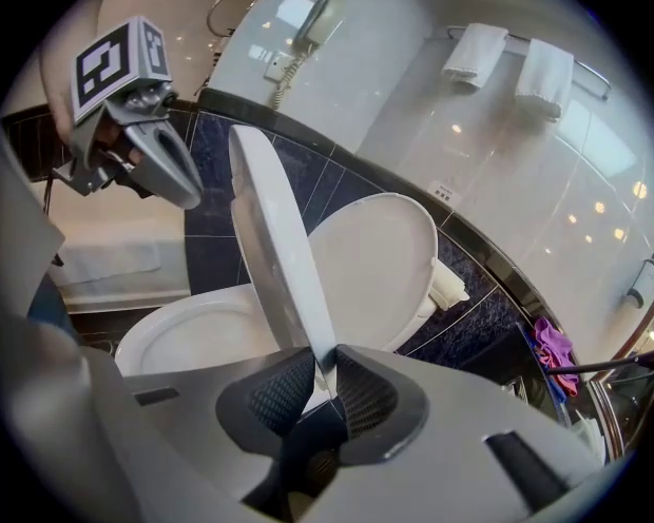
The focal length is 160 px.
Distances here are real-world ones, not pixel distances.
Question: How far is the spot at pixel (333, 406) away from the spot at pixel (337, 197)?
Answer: About 99.8 centimetres

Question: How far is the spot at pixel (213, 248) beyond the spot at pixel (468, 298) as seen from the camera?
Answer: About 23.5 centimetres

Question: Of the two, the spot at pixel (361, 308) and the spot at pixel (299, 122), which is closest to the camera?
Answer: The spot at pixel (361, 308)

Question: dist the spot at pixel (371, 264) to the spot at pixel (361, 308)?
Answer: About 10.4 centimetres

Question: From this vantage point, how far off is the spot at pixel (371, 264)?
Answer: About 35.2 centimetres

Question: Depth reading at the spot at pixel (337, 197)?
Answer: About 70.0 centimetres

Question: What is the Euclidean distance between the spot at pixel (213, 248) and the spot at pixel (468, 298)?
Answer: About 87.2 centimetres

